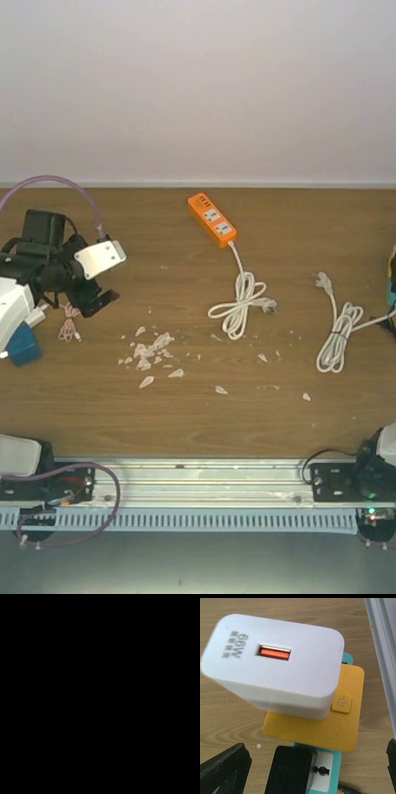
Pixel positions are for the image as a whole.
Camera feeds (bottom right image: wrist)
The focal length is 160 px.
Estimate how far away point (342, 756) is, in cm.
18.1
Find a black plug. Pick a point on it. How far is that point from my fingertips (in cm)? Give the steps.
Where the fingertips would meet: pixel (318, 751), depth ≈ 9.6 cm
Black plug: pixel (290, 771), depth ≈ 10.4 cm
Ahead = object depth - fingertip depth = 10.4 - 9.6 = 0.8 cm
Right of the fingertips ≈ -1.8 cm
Down from the fingertips ≈ 1.6 cm
Straight-line distance = √(ahead² + right² + down²) = √(0.8² + (-1.8)² + 1.6²) = 2.5 cm
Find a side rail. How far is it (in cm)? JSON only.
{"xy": [382, 659], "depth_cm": 21.6}
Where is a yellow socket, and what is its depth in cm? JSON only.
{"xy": [317, 728], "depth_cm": 9.7}
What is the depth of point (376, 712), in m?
0.20
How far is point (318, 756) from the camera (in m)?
0.15
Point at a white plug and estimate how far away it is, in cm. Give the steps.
Location: (274, 665)
Edge pixels: (203, 651), (338, 677)
Apparent span = √((338 - 203)² + (677 - 651)²) = 137 px
Physical span ≈ 5.0 cm
Distance = focal length × physical span / apparent span = 160 × 5.0 / 137 = 5.8 cm
